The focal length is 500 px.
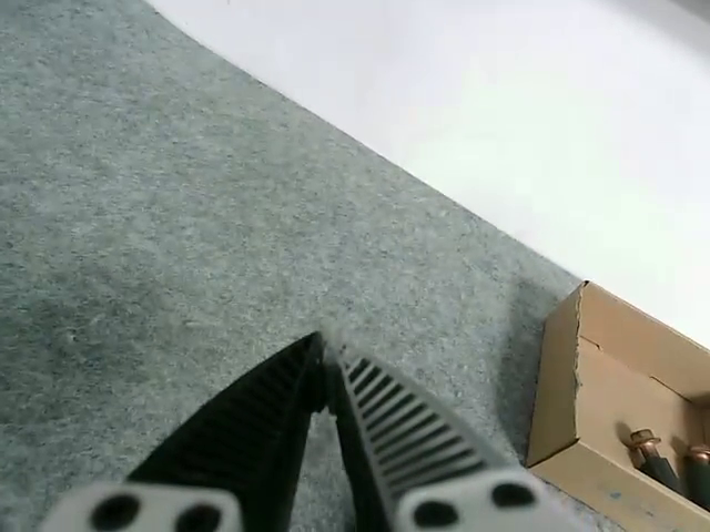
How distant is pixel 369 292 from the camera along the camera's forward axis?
371 millimetres

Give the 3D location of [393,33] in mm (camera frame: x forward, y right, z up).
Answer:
(429, 32, 198)

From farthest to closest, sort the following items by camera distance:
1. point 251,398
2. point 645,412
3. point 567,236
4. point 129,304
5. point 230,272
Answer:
point 567,236
point 645,412
point 230,272
point 129,304
point 251,398

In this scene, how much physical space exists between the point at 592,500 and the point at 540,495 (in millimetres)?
285

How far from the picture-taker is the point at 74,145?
1.179 ft

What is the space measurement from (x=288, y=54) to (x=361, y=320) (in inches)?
11.00

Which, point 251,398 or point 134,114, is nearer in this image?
point 251,398

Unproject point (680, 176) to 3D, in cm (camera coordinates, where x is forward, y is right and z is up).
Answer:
(40.0, 25.9, 7.0)

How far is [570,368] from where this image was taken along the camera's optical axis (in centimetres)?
33.7

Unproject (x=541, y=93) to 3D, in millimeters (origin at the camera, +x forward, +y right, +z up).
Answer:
(407, 151, 139)

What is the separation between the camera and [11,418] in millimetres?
235

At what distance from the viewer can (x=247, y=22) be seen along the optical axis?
0.48 metres

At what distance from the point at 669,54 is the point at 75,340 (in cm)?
43.1

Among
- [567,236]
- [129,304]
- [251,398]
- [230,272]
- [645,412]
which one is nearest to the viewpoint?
[251,398]

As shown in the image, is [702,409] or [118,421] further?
[702,409]

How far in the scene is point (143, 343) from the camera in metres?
0.28

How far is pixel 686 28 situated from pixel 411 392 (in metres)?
0.38

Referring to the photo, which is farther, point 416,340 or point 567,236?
point 567,236

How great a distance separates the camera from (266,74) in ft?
1.64

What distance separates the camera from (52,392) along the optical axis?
0.25 metres

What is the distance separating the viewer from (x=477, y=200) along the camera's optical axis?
48.0 centimetres

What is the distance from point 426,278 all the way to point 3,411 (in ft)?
0.94

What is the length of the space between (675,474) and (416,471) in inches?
13.77
